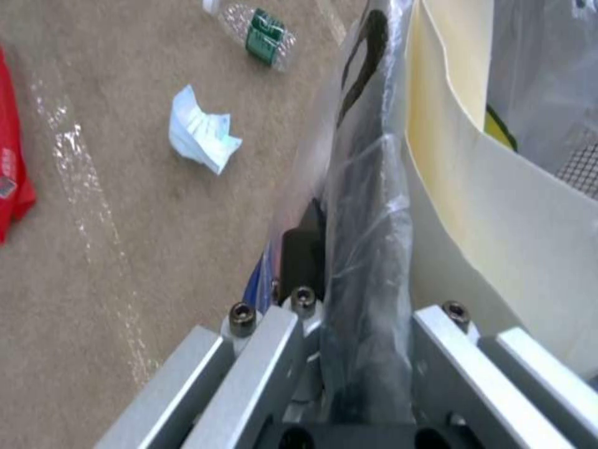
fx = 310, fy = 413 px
Need depth of the spot at pixel (273, 70) from the camera. Report lengths in mm. No need to be exact.
598 mm
Depth of the spot at pixel (161, 287) from the viewer? Report lengths in mm. No need to be exact.
422 mm
Camera-wise, the spot at pixel (211, 236) or the spot at pixel (258, 109), which is closer?
the spot at pixel (211, 236)
What distance separates the spot at pixel (133, 236) from the camera? Report lengths in mm. No need to be exact.
431 mm
The spot at pixel (220, 216) is how far from the camera? Report lengths in mm. No need to be exact.
478 mm
depth of the spot at pixel (182, 60)
Report lengths in mm. No need to be exact.
541 mm
Length of the straight line joining the spot at pixel (273, 70) and the spot at pixel (161, 287)? Report lengths in mm. No need to be exact.
371 mm
